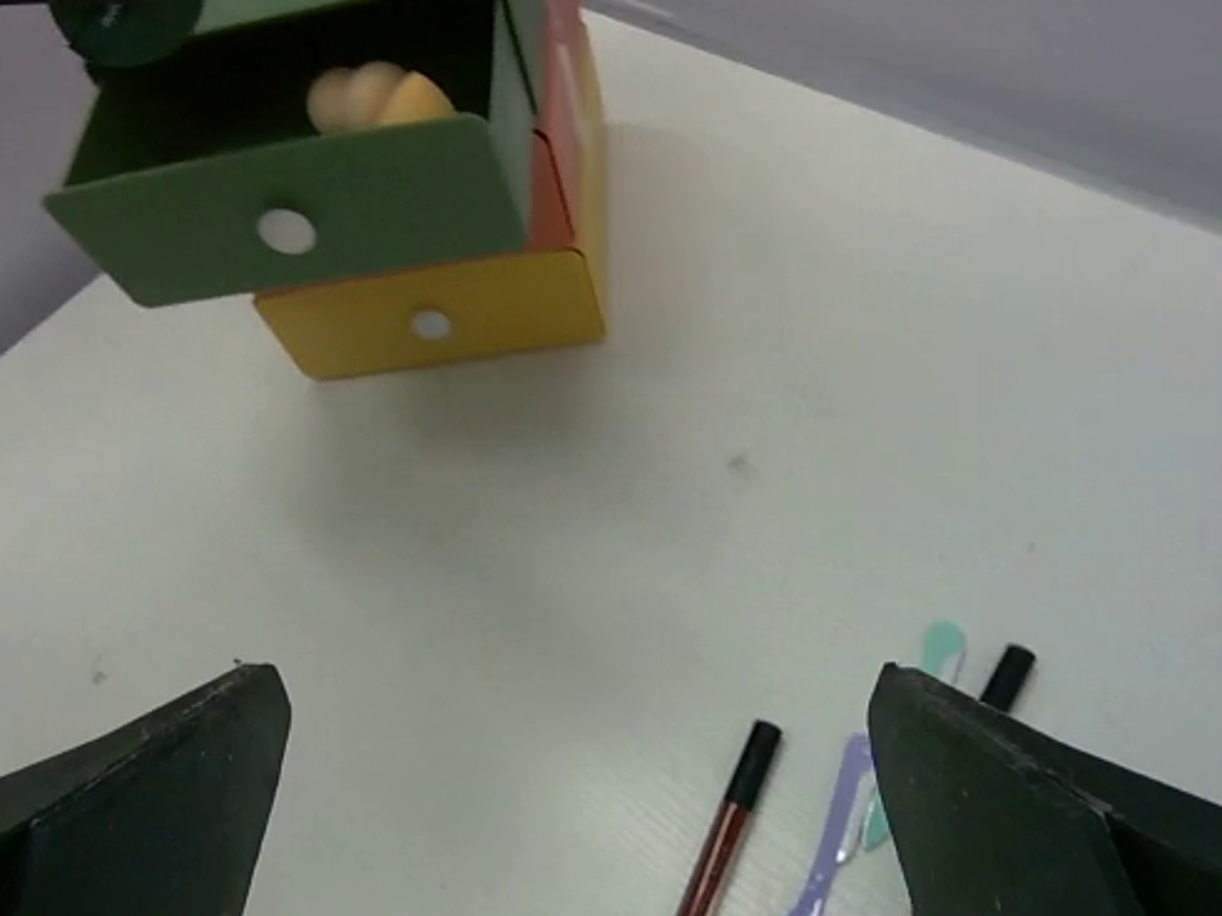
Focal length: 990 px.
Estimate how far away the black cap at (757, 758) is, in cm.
40.8
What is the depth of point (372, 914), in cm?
42.1
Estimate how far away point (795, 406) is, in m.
0.505
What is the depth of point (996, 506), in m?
0.452
